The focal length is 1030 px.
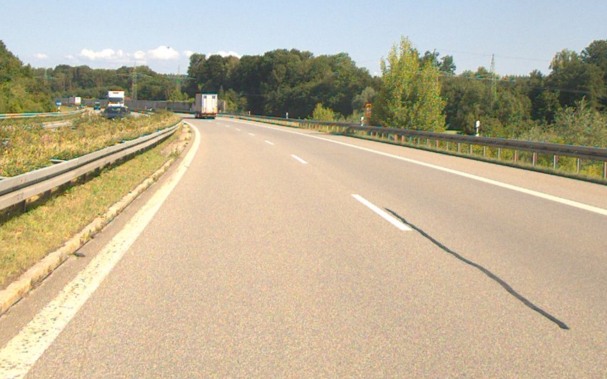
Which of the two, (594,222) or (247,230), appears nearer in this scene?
(247,230)

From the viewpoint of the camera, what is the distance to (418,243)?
1234 cm

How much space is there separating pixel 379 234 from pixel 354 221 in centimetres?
167

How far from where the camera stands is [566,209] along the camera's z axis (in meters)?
16.7

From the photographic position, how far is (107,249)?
1151cm

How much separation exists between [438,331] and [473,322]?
49 cm

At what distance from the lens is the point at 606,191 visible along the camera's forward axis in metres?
20.6

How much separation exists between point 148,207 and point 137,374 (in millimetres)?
10544

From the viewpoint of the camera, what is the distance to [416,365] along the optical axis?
643cm

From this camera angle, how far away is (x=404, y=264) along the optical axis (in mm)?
10671

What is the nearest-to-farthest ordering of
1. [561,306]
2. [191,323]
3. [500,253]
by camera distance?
[191,323] → [561,306] → [500,253]

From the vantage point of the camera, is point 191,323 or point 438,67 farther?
point 438,67

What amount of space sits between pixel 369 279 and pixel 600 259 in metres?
2.92

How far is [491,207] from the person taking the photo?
17031 millimetres

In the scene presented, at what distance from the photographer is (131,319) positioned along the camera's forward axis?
768 cm

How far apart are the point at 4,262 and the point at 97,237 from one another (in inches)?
125

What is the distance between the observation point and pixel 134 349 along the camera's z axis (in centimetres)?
672

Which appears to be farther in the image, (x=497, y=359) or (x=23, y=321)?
(x=23, y=321)

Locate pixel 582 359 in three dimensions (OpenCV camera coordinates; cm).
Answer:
(174, 101, 661)

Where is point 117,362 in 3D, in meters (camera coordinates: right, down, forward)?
(-1.14, 1.02, 6.43)

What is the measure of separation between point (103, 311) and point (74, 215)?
18.8 feet

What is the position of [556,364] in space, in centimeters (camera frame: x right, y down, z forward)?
(154, 101, 646)

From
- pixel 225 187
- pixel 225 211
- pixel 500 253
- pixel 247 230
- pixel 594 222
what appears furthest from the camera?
pixel 225 187
